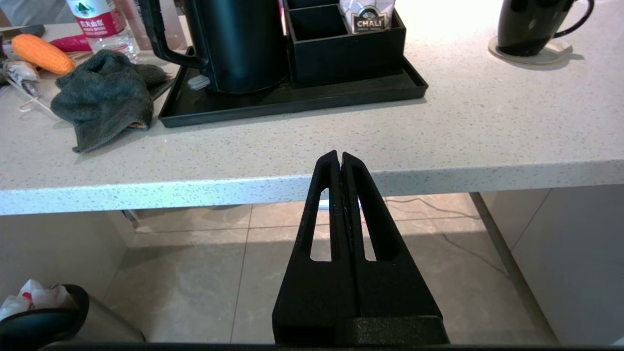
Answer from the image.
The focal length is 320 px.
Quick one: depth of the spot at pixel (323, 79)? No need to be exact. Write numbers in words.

Forty-seven centimetres

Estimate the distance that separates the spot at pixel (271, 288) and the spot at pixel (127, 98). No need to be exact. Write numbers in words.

Ninety-six centimetres

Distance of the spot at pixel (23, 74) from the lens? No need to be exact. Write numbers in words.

Fifty-two centimetres

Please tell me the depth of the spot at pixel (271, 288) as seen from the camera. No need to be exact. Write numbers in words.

One hundred twenty-two centimetres

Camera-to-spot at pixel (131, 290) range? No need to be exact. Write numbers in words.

One hundred twenty-five centimetres

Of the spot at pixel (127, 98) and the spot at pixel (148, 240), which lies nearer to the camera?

The spot at pixel (127, 98)

